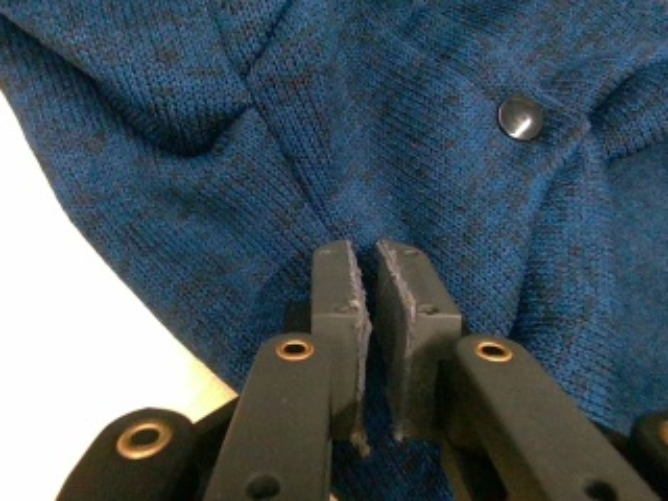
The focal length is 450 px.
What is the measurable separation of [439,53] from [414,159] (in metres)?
0.035

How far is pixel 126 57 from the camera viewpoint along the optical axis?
9.3cm

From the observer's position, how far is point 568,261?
0.107 meters

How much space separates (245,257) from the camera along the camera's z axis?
0.097m

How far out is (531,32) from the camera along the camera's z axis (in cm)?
13.8

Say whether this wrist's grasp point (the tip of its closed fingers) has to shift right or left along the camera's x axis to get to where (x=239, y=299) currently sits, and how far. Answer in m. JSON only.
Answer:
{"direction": "left", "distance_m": 0.027}

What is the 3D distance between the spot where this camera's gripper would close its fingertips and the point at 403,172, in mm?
29

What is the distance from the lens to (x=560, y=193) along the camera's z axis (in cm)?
12.0

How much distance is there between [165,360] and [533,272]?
0.085 metres

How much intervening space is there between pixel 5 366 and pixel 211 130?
0.074 metres

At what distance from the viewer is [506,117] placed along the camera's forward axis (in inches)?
4.84

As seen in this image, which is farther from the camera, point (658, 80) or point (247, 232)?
point (658, 80)

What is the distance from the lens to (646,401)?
110 millimetres

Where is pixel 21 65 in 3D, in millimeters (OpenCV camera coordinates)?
(-67, -40, 96)

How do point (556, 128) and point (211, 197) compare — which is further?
point (556, 128)

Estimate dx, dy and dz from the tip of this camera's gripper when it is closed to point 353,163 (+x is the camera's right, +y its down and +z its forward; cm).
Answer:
(-0.3, -2.9, 0.0)

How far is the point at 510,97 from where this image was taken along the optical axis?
126 millimetres

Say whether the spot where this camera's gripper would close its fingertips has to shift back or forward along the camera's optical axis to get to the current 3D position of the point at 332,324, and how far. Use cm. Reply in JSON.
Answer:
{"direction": "back", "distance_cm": 3.7}

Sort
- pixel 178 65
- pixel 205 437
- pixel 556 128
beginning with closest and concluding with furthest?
1. pixel 205 437
2. pixel 178 65
3. pixel 556 128

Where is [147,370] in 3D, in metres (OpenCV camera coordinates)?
(-0.039, 0.025, 0.095)

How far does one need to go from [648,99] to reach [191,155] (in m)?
0.131

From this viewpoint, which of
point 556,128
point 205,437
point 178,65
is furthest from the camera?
point 556,128

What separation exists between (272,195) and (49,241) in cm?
6.2

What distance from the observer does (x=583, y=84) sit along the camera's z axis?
0.433 feet

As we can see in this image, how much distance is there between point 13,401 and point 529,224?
129 millimetres

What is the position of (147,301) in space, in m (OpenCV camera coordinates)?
(-0.038, 0.010, 0.091)

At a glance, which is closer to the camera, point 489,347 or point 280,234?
point 489,347
